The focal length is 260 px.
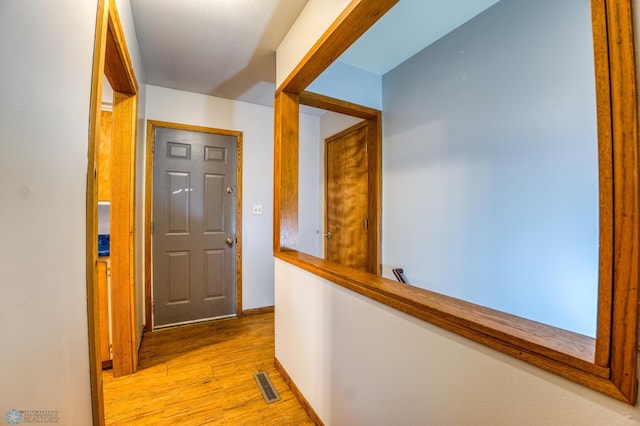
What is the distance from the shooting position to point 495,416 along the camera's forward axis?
64cm

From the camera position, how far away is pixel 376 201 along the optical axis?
241 cm

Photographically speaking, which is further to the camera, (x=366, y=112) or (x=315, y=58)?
(x=366, y=112)

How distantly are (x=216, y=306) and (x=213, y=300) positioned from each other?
0.08 metres

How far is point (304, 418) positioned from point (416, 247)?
1.40 meters

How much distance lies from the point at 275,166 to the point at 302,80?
2.06 feet

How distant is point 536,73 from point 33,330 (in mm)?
2309

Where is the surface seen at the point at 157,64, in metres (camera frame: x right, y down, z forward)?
(-1.39, -1.27, 2.21)

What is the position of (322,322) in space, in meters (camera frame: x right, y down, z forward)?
(0.01, 0.59, 1.38)

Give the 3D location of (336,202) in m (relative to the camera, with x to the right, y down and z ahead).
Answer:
(0.20, -0.13, 3.07)

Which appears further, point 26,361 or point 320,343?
point 320,343

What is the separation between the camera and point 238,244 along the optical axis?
9.64 ft

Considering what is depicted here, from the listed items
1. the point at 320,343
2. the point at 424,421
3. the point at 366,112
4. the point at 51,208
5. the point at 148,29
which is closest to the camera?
the point at 51,208

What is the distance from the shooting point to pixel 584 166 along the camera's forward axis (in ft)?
4.11

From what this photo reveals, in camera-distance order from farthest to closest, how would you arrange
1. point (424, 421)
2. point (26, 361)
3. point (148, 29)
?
1. point (148, 29)
2. point (424, 421)
3. point (26, 361)

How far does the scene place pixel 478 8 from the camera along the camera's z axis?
166 cm

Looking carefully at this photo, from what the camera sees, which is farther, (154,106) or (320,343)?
(154,106)

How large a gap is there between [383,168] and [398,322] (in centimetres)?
174

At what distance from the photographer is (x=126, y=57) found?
1.50m

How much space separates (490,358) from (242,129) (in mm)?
2985

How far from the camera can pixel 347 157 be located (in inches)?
114

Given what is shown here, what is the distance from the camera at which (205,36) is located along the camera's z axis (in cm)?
187

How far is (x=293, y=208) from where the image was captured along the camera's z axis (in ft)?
6.37
